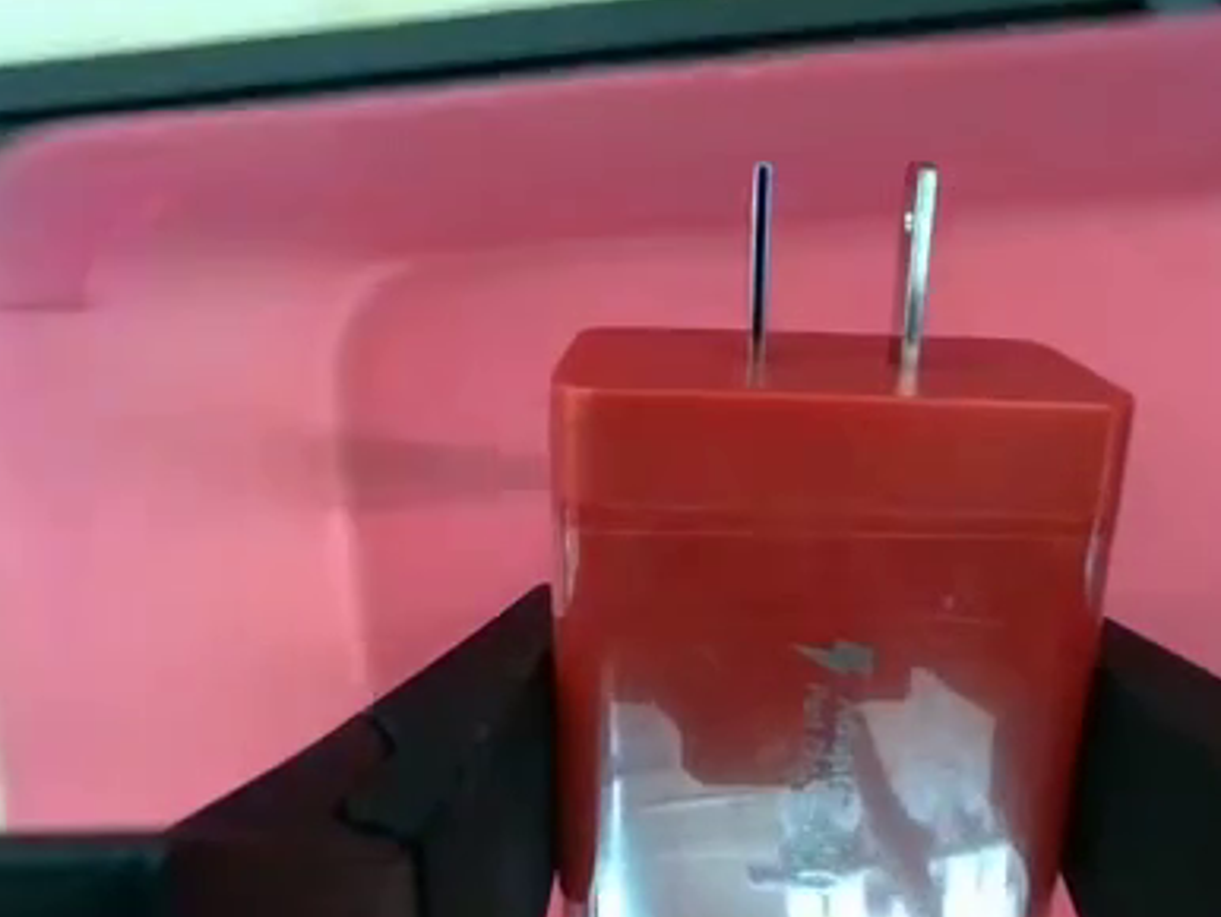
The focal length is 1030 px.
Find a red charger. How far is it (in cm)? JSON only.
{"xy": [839, 488], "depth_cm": 7.8}
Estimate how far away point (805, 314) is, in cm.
15.3
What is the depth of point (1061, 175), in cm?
14.1
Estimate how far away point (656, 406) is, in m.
0.08
